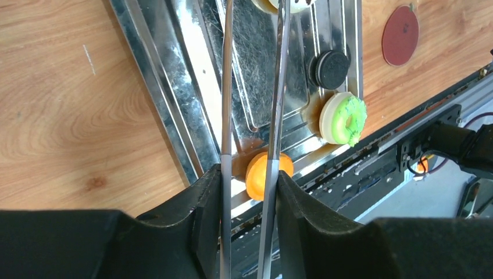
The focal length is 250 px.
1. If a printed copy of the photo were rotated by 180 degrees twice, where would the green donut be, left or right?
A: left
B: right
B
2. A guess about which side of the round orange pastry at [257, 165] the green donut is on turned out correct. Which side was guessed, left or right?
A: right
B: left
A
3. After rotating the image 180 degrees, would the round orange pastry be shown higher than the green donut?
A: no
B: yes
B
